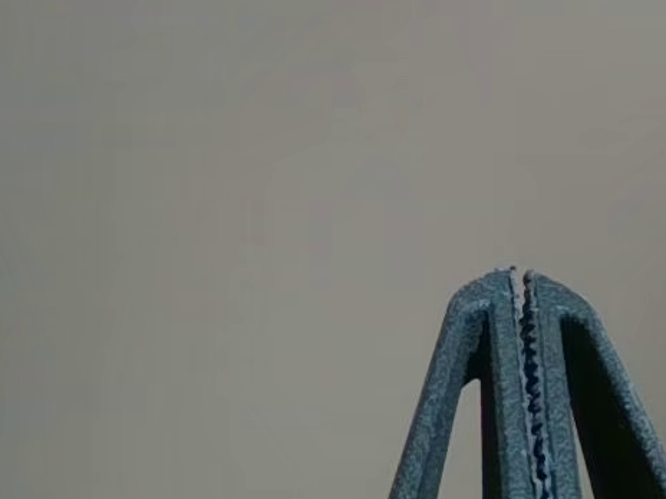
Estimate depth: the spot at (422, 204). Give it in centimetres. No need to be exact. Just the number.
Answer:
69
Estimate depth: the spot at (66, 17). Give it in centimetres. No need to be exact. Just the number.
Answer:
61
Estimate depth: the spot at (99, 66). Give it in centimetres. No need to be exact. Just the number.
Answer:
63
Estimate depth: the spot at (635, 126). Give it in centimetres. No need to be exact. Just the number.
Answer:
67
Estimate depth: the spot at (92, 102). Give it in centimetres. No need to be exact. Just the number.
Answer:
64
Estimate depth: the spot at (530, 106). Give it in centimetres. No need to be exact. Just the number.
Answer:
66
